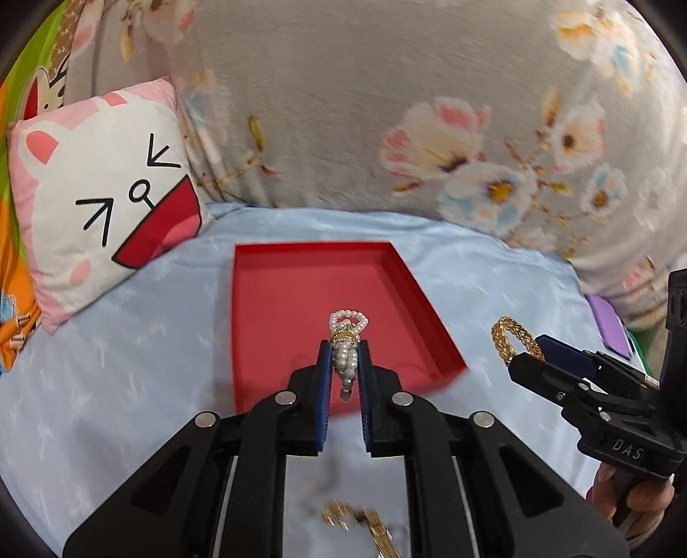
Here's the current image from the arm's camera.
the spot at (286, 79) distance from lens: 32 centimetres
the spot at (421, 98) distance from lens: 33 centimetres
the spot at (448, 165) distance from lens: 42 centimetres
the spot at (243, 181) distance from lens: 46 centimetres
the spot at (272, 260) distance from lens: 38 centimetres
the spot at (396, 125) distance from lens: 37 centimetres
